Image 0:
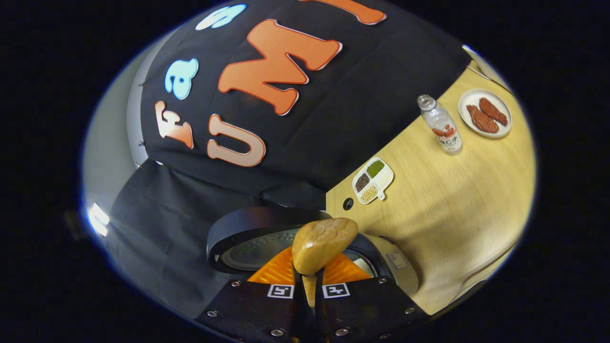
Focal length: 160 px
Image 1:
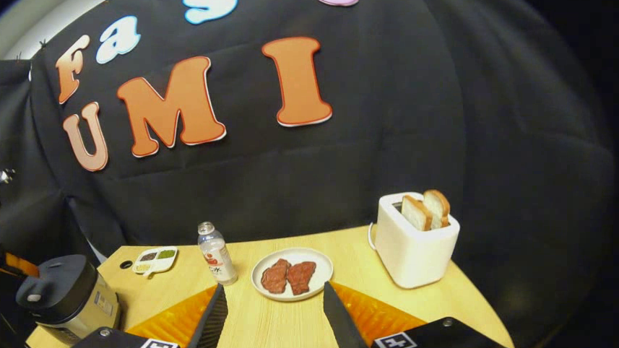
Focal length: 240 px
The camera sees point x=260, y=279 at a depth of 0.516 m.
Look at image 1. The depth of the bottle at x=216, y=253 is 0.469 m.
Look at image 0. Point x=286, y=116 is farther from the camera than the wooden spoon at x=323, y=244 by 0.408 m.
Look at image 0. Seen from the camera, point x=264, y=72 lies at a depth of 0.360 m.
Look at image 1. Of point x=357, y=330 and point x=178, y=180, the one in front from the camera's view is point x=357, y=330.
